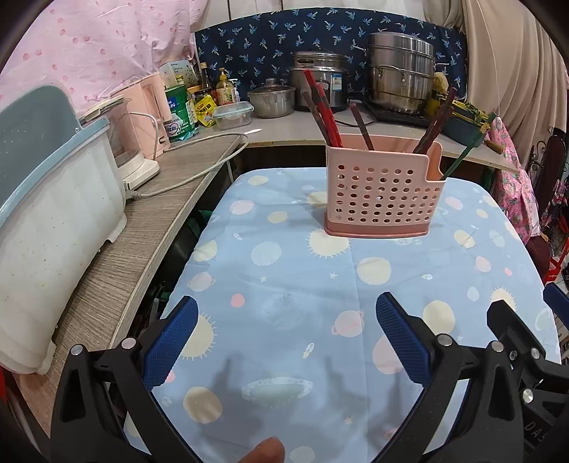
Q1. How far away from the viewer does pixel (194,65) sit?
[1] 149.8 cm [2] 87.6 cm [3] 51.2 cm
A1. 2

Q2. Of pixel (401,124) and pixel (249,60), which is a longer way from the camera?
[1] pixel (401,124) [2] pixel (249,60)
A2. 2

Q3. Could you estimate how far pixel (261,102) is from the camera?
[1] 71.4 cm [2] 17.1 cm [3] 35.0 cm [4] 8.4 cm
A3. 1

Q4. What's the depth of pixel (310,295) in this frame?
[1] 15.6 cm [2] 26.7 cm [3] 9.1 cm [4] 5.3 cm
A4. 2

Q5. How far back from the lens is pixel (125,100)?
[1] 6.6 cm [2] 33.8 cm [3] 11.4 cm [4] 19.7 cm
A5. 2

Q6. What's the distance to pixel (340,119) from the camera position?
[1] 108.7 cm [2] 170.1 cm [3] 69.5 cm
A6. 3

